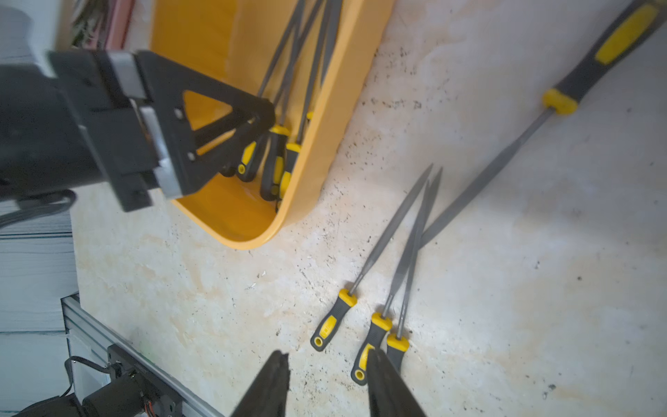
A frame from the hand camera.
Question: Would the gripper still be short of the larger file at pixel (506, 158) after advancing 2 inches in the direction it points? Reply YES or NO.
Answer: YES.

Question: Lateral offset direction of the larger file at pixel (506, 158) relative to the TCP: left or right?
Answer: Right.

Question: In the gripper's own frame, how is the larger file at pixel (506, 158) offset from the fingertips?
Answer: Right by 4.3 inches, up by 2.1 inches and forward by 3.3 inches.

